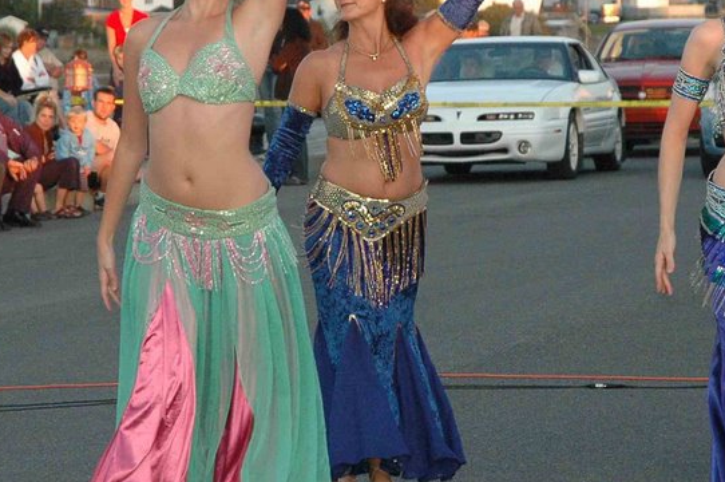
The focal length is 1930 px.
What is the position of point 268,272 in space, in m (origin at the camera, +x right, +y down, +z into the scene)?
(-0.28, 0.09, 5.67)

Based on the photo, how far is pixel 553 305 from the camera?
11756 mm

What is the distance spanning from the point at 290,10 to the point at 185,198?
12.4 meters

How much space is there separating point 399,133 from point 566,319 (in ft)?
14.7

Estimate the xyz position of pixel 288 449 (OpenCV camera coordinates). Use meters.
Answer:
(-0.22, 0.60, 5.62)

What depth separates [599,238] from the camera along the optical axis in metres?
15.6

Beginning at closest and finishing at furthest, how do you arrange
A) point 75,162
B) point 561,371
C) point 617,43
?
point 561,371, point 75,162, point 617,43

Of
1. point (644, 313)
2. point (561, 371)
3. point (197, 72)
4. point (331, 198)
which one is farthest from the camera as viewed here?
point (644, 313)

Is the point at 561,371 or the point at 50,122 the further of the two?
the point at 50,122

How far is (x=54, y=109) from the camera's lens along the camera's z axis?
19.4 meters

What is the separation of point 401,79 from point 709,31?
1.24m

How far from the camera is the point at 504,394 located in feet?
29.1

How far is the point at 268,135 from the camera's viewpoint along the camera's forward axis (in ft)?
76.4

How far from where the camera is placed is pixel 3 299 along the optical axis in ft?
41.7

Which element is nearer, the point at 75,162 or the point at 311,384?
the point at 311,384

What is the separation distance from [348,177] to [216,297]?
4.63 ft

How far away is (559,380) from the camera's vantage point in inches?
362

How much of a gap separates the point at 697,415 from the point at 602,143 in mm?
14907

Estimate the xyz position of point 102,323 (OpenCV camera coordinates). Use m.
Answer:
(-1.54, 0.49, 11.41)

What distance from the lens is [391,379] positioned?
6827mm

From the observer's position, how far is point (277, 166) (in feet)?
22.4

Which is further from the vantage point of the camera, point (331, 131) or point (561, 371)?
point (561, 371)

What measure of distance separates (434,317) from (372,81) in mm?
4530
